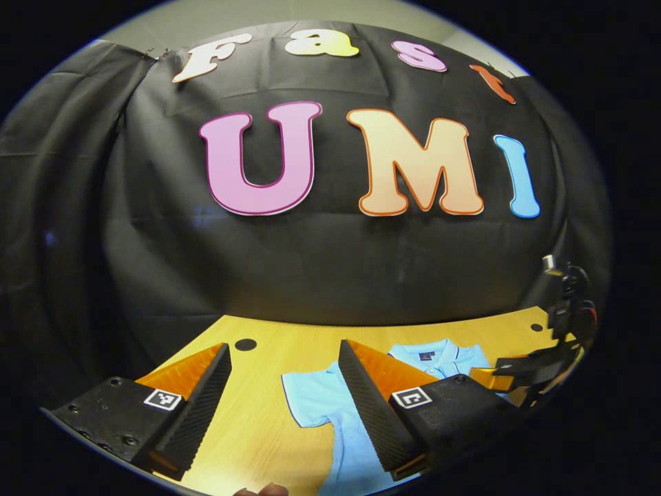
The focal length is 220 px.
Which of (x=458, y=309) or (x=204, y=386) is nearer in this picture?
(x=204, y=386)

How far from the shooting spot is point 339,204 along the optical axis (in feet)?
1.555

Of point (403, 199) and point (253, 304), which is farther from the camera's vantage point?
point (253, 304)

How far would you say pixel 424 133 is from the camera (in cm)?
45.2

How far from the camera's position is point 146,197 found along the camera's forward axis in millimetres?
454

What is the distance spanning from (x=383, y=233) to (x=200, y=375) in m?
0.456

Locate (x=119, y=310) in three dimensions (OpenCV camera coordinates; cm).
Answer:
(-70.3, 24.9, 46.1)

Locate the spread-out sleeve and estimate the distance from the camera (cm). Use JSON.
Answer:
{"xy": [310, 399], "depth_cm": 27.8}

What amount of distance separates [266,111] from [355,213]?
367mm

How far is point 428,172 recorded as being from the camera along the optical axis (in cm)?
46.0

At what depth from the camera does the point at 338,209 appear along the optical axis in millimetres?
475

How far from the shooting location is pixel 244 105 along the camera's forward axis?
438mm

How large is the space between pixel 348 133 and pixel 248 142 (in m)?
0.237

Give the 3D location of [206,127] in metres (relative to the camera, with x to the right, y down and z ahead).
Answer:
(-0.309, -0.372, 0.436)

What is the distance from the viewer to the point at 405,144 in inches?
17.78

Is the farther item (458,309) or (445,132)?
(458,309)

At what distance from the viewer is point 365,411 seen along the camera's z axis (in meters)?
0.079

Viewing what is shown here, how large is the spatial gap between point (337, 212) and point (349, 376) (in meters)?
0.400
